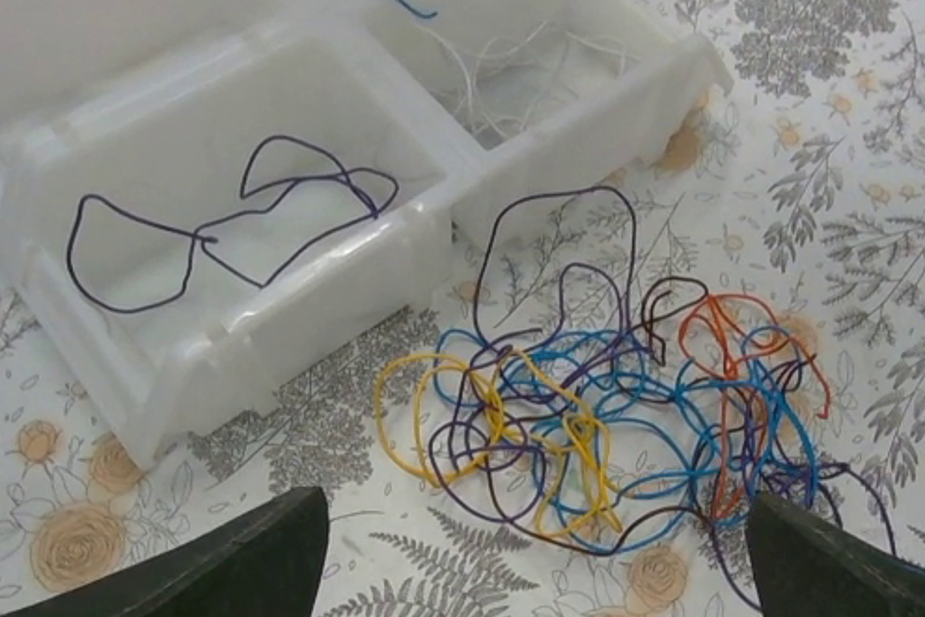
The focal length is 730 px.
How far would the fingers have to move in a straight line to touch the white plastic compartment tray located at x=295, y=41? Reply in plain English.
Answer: Something like 0.284 metres.
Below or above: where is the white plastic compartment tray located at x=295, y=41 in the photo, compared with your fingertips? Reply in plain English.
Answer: The white plastic compartment tray located at x=295, y=41 appears above the fingertips in the photo.
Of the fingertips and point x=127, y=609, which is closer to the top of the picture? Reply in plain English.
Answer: The fingertips are closer to the top edge than point x=127, y=609.
